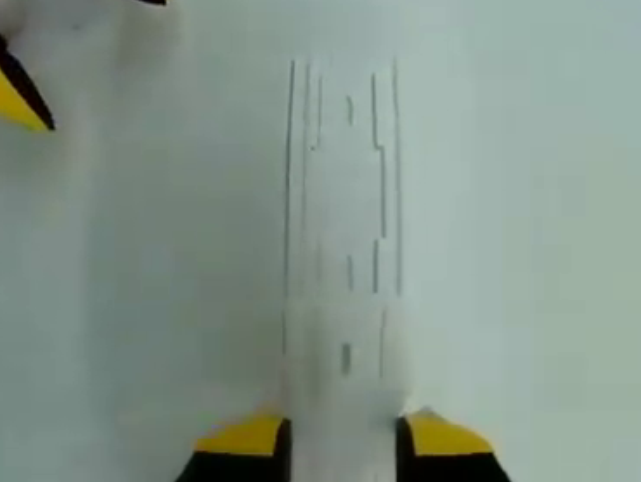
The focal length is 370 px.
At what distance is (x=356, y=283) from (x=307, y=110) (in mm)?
66

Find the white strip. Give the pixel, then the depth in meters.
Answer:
[340, 226], 0.127 meters

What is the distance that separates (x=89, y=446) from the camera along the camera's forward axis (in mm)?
127

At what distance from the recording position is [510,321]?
0.12 m

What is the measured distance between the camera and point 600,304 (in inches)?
4.81

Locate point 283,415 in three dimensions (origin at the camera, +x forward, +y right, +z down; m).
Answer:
(0.125, -0.014, 0.065)

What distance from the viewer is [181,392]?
0.13 metres

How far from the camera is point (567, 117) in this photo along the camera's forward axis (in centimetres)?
12.6

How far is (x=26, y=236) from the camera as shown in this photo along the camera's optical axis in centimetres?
13.3

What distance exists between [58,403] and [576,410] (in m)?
0.24

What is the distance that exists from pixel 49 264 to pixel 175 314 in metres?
0.07

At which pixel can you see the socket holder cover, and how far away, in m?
[340,191], 0.128 m

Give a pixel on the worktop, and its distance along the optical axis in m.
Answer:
[544, 252], 0.124 m

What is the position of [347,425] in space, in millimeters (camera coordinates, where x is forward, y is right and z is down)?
(124, 9, 69)

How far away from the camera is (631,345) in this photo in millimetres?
120

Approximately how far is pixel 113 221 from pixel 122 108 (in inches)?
1.92

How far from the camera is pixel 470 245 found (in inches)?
4.95
